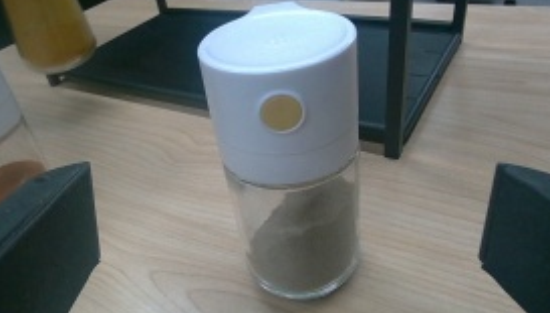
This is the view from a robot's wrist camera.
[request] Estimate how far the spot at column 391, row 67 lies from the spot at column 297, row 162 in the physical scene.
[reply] The distance from the spot at column 297, row 162 to the spot at column 391, row 67 is 13.0 centimeters.
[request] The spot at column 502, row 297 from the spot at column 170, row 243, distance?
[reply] The distance from the spot at column 502, row 297 to the spot at column 170, row 243 is 17.9 centimeters.
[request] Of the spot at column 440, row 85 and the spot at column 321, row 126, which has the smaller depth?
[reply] Between the spot at column 440, row 85 and the spot at column 321, row 126, the lens is nearest to the spot at column 321, row 126.
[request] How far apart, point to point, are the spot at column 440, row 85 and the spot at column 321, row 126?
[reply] The distance of the spot at column 440, row 85 from the spot at column 321, row 126 is about 25.7 centimeters.
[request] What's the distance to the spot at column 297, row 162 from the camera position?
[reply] The depth at the spot at column 297, row 162 is 16.2 centimeters.
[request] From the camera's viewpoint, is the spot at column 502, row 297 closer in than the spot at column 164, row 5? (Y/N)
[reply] Y
